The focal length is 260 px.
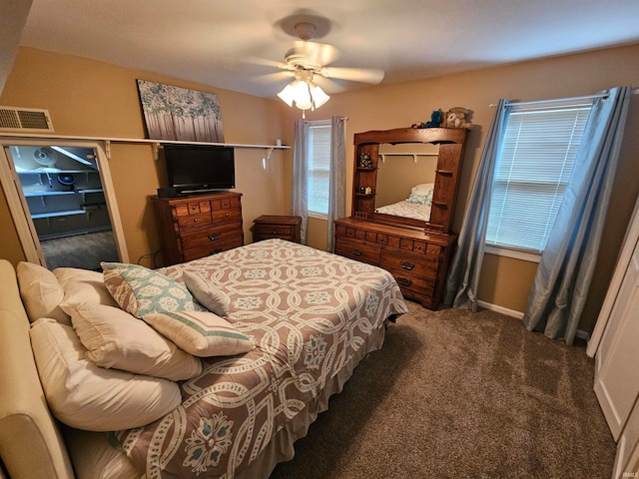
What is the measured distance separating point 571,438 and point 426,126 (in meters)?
2.58

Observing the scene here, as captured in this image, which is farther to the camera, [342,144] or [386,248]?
[342,144]

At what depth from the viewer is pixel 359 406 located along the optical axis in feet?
5.47

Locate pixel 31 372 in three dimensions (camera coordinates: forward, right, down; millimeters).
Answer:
(783, -861, 398)

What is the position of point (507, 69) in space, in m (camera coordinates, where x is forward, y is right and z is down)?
(2.31, 1.66, -1.50)

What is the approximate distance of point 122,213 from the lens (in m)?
2.84

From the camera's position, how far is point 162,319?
1.09 metres

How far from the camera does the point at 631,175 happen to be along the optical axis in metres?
1.96

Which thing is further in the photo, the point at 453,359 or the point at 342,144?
the point at 342,144

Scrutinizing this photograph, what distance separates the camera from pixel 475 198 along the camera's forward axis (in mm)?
2553

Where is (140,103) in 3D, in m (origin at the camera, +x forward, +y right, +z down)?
(2.74, -1.88, -1.43)

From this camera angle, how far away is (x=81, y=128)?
2.46 meters

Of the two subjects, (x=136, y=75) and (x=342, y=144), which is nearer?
(x=136, y=75)

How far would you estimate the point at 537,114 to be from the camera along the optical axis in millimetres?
2246

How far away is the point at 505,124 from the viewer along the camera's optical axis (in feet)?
7.74

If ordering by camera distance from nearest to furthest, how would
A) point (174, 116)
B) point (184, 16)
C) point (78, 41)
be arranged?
point (184, 16) → point (78, 41) → point (174, 116)

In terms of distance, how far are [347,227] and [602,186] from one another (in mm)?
2172

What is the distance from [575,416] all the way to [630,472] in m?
0.59

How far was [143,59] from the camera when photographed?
7.77ft

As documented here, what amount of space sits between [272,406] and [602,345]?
2.47 metres

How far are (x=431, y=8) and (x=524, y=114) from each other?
4.74ft

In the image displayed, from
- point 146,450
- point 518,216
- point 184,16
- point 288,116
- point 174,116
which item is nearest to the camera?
point 146,450

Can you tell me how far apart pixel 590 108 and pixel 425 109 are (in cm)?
128
